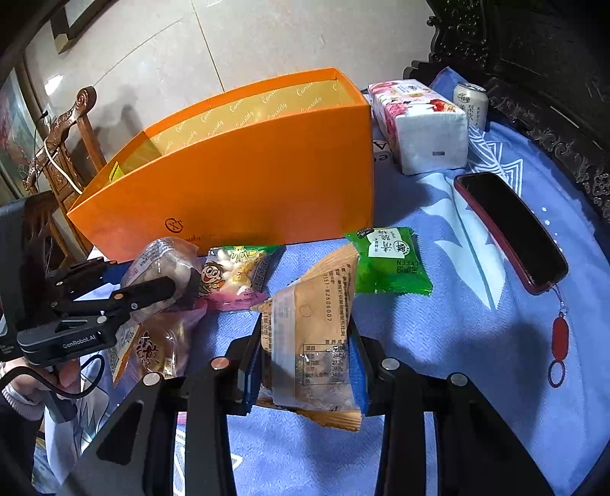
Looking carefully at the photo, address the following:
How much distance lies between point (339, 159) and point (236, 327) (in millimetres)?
144

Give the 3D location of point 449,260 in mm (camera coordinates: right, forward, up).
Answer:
(112, 161, 0)

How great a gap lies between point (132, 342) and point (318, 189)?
0.605 feet

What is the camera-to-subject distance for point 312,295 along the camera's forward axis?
100 millimetres

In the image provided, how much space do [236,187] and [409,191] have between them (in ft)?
0.57

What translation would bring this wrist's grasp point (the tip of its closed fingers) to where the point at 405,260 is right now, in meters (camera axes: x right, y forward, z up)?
(0.065, 0.019, 0.036)

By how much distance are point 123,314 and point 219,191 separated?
113 mm

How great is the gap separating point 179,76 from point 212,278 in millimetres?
511

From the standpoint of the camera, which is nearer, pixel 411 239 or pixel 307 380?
pixel 307 380

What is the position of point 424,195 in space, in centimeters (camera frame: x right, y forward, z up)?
(12.0, 21.2, 6.5)

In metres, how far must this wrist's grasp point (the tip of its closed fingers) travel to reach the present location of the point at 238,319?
0.08

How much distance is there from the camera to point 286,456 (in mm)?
110

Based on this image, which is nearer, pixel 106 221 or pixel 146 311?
pixel 146 311

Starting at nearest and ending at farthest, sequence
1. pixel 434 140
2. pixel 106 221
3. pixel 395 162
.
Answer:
1. pixel 106 221
2. pixel 434 140
3. pixel 395 162

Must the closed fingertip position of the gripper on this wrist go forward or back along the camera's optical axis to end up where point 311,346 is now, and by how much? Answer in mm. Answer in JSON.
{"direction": "back", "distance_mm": 35}

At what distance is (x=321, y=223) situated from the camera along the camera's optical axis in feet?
0.62

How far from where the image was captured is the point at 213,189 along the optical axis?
0.16 m

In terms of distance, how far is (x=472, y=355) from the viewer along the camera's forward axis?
0.394 feet

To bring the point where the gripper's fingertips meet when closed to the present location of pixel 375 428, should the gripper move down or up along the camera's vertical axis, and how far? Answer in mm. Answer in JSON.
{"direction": "down", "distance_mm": 65}

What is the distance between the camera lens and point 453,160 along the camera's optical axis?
218 millimetres

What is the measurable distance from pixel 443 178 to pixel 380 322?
178 millimetres

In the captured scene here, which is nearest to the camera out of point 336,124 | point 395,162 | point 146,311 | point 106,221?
point 336,124

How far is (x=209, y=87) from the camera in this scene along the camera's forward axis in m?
0.39

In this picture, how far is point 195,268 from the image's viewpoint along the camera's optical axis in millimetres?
175

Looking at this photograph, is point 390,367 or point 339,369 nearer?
point 390,367

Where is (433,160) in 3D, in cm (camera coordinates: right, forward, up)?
(14.3, 22.2, 11.2)

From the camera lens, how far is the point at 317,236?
0.20 metres
